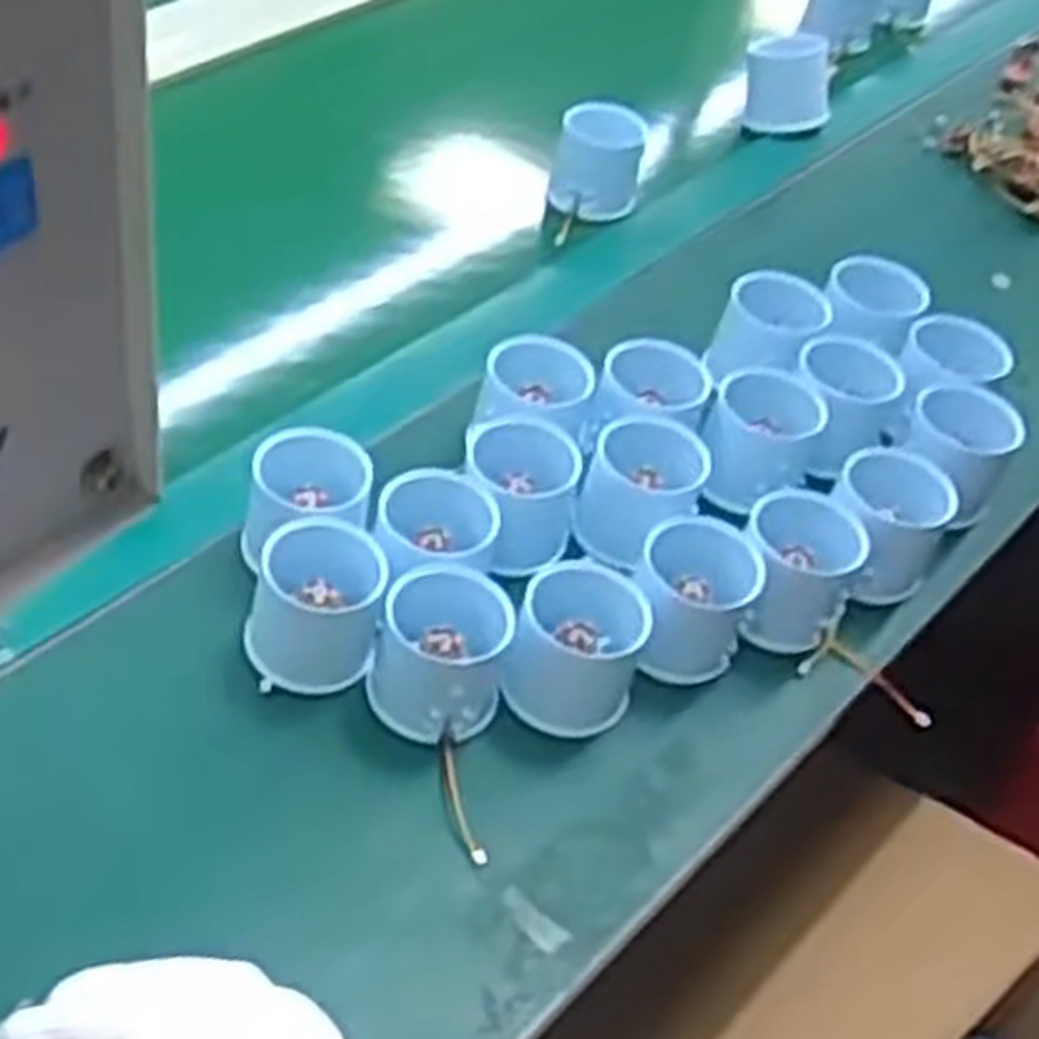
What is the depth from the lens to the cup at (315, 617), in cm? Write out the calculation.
Edges: (315, 517), (315, 696)
Physical size parallel to the image plane ≈ 7.4 cm
Size in pixels = 696 - 517 = 179 px
Focal length ≈ 1450 px
Depth = focal length * physical size / size in pixels = 1450 * 7.4 / 179 = 59.9 cm
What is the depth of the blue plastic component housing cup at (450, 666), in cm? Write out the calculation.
Edges: (462, 566), (418, 744)
Physical size parallel to the image plane ≈ 7.5 cm
Size in pixels = sqrt((462 - 418)^2 + (744 - 566)^2) = 183 px
Depth = focal length * physical size / size in pixels = 1450 * 7.5 / 183 = 59.4 cm
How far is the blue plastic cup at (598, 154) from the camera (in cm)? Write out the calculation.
Edges: (607, 101), (585, 222)
Physical size parallel to the image plane ≈ 7.7 cm
Size in pixels = sqrt((607 - 585)^2 + (222 - 101)^2) = 123 px
Depth = focal length * physical size / size in pixels = 1450 * 7.7 / 123 = 90.8 cm
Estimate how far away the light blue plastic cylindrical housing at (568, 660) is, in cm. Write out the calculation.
Edges: (602, 566), (549, 736)
Physical size parallel to the image plane ≈ 7.4 cm
Size in pixels = sqrt((602 - 549)^2 + (736 - 566)^2) = 178 px
Depth = focal length * physical size / size in pixels = 1450 * 7.4 / 178 = 60.3 cm
